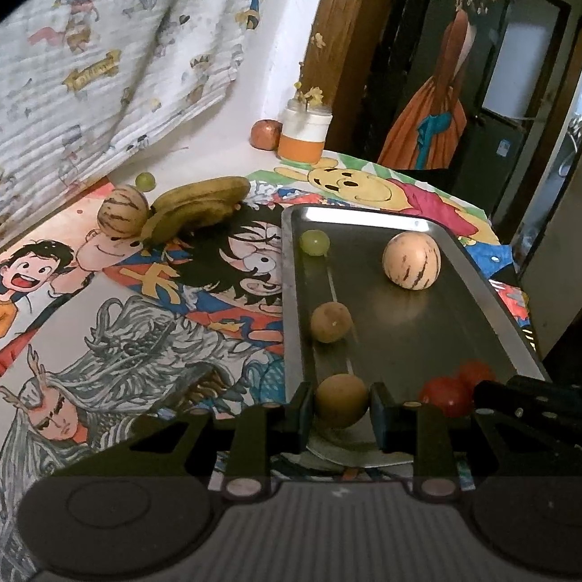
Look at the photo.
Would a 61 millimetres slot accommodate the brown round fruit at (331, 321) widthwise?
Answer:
Yes.
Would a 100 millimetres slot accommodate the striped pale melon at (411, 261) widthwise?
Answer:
Yes.
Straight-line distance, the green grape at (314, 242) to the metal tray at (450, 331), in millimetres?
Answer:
Roughly 146 millimetres.
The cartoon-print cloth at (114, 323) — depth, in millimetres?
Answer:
Roughly 186 millimetres.
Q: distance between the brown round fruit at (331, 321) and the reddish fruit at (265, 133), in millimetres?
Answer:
Roughly 476 millimetres.
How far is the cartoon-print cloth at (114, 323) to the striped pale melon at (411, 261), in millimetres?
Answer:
Roughly 237 millimetres.
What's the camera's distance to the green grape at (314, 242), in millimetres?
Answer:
Roughly 303 millimetres.
